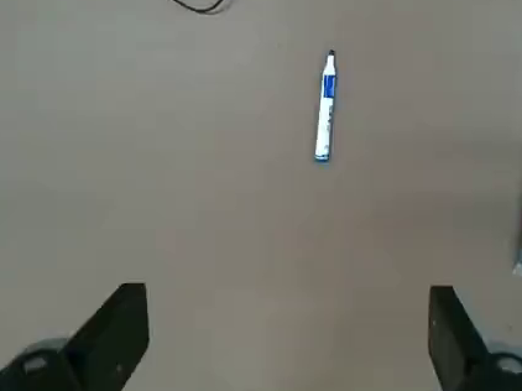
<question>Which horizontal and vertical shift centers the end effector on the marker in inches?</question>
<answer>0.7in right; 2.8in up</answer>
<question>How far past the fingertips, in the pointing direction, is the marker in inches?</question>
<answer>17.4in</answer>
